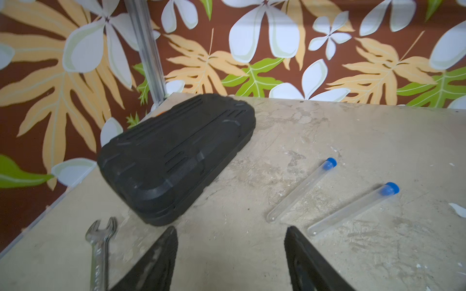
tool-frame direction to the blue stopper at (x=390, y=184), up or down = down
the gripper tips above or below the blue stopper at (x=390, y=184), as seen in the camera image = below
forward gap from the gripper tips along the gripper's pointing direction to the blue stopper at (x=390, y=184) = 4.9 in
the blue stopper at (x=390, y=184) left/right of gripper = right
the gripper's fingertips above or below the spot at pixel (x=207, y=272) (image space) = above
